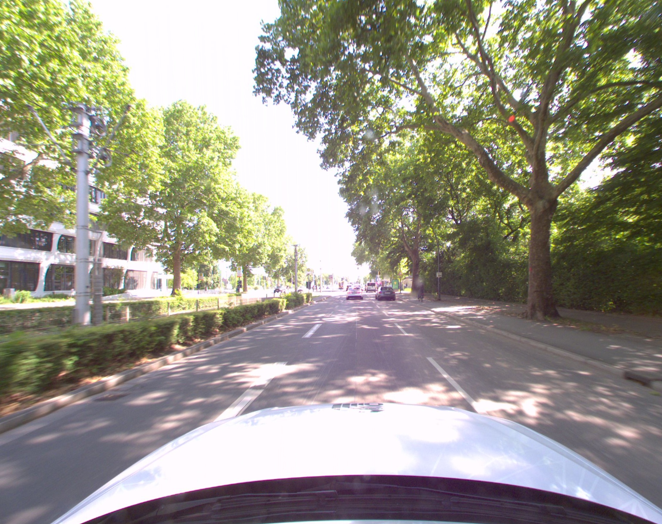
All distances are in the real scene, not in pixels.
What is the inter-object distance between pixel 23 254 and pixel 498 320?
4537cm

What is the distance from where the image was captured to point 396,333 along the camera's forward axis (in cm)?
985

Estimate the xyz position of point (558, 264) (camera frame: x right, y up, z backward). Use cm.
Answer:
(1197, -12, -1579)

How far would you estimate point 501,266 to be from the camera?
21715 mm

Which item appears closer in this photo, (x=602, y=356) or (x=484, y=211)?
(x=602, y=356)

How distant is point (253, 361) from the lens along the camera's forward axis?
6661mm

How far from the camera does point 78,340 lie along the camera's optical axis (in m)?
5.36

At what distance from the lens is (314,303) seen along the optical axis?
29098 millimetres

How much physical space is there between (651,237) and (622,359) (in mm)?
9388

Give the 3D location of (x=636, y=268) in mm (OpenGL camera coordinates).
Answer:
(11283, -247, -10842)

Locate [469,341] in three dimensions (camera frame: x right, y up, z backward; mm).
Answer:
(3821, -2158, -8296)

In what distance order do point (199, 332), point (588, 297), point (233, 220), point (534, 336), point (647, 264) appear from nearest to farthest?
point (534, 336), point (199, 332), point (647, 264), point (588, 297), point (233, 220)

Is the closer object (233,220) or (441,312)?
(441,312)

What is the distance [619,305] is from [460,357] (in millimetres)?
12794

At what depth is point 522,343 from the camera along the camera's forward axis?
8.02 metres

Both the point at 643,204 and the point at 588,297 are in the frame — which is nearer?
the point at 643,204

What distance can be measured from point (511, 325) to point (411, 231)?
99.8ft

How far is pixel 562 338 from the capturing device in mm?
7710

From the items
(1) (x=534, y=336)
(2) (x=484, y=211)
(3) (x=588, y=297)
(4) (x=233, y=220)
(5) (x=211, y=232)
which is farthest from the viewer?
(4) (x=233, y=220)

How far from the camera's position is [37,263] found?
121ft

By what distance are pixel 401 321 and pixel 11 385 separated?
11622 millimetres

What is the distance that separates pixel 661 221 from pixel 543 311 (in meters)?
5.18

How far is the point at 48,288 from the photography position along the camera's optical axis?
3806cm
